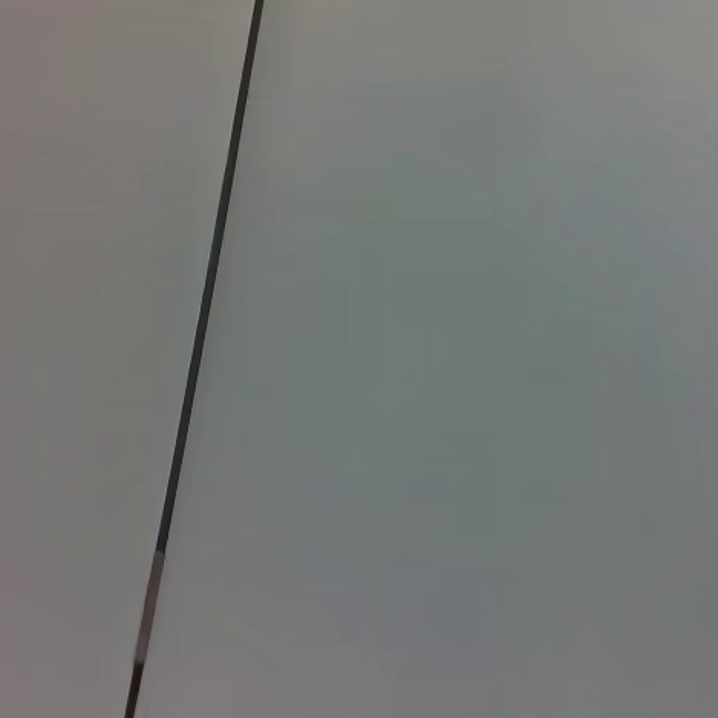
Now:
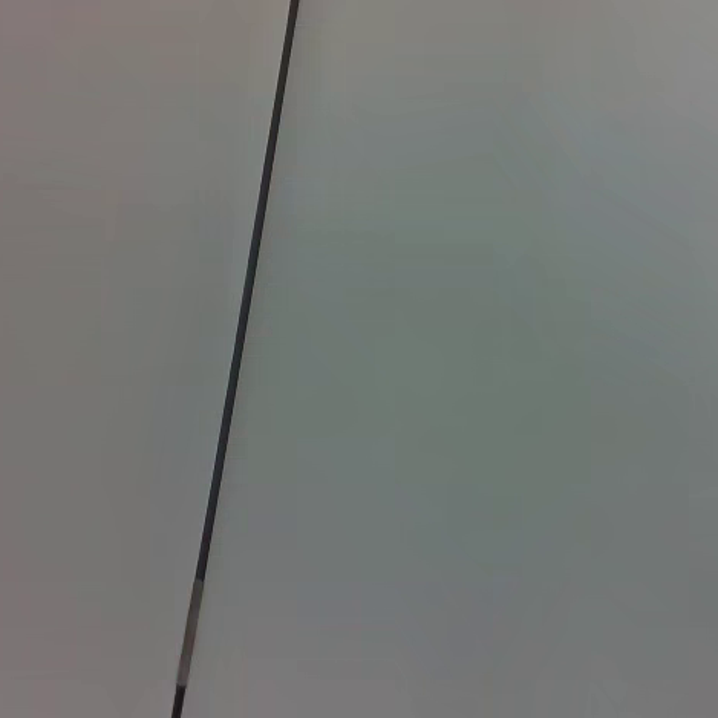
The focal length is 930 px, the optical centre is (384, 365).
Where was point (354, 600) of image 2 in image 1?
[319, 581]
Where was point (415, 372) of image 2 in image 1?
[386, 348]
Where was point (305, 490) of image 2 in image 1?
[270, 467]
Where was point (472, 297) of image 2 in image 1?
[445, 271]
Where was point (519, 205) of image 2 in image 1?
[495, 178]
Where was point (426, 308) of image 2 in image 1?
[398, 282]
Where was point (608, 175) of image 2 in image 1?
[587, 148]
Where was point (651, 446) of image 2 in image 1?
[625, 426]
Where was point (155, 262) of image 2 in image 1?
[116, 228]
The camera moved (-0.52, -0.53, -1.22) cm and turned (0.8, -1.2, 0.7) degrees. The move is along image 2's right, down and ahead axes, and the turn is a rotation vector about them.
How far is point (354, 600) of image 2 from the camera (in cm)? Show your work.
Match in image 1: (319, 581)
Lens distortion: small
Corrected for the turn = (319, 581) rotated by (-0.8, 1.2, -0.7) degrees = (341, 595)
Disparity in x = 341 - 354 = -13 px
Pixels from centre = 341 - 384 = -43 px
Depth = (focal length * move right - pixels from centre * move ahead) / disparity = (930 * (-0.52) - (-43) * (-1.22)) / (-13) = (-483.6 - 52.46) / (-13) = -536.06 / (-13) = 41.2 cm
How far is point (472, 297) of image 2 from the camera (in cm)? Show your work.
Match in image 1: (445, 271)
Lens distortion: small
Corrected for the turn = (445, 271) rotated by (-0.8, 1.2, -0.7) degrees = (463, 283)
Disparity in y = 283 - 297 = -14 px
Pixels from centre = 283 - 365 = -82 px
Depth = (focal length * move down - pixels from centre * move ahead) / disparity = (930 * (-0.53) - (-82) * (-1.22)) / (-14) = (-492.9 - 100.04) / (-14) = -592.94 / (-14) = 42.4 cm
